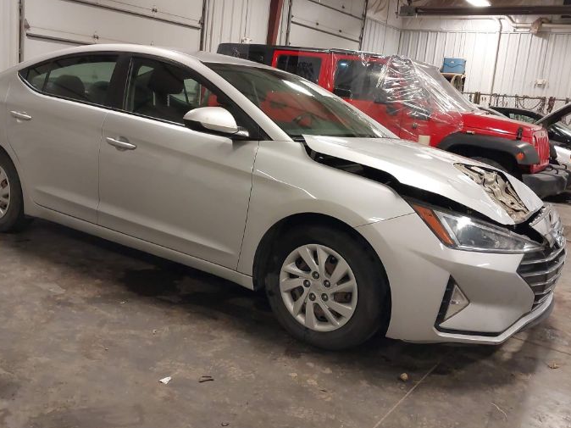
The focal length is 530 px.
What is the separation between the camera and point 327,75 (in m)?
6.14

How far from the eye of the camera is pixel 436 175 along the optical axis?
2.57 metres

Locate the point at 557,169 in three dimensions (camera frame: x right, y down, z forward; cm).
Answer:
(345, -56, 686)

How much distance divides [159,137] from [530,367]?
7.52 ft

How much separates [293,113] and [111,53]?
1.25 m

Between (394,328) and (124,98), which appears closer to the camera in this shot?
(394,328)

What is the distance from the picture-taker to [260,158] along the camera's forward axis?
265cm

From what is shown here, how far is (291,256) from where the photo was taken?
261 centimetres

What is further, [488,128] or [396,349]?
[488,128]

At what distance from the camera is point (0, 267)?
10.8 ft

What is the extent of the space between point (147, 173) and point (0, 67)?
18.6 feet

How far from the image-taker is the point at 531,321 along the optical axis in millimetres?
2563

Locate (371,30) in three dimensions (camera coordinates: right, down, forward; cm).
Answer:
(246, -527, 1513)

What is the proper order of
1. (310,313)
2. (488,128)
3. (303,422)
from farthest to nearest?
(488,128)
(310,313)
(303,422)

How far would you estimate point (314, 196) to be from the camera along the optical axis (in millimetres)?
2476

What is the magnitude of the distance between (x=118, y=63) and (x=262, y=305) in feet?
5.69

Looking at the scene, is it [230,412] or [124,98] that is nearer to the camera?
[230,412]

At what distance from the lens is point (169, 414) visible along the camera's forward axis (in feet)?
6.74

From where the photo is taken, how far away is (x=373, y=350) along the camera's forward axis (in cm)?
274

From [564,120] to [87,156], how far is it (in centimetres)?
1393

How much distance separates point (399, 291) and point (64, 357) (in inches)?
59.5

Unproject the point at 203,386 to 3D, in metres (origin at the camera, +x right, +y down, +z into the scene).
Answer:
(-0.35, 0.73, 2.26)

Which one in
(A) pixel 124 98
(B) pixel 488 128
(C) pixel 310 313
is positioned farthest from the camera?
(B) pixel 488 128
